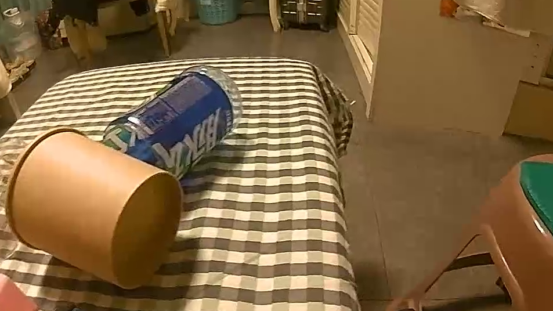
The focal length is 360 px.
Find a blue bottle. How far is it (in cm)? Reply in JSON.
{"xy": [169, 133], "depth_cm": 24.2}
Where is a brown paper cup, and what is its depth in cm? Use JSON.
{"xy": [82, 201], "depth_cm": 17.3}
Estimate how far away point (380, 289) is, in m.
0.76
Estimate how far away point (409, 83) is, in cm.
110.2
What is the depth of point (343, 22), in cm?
185.5
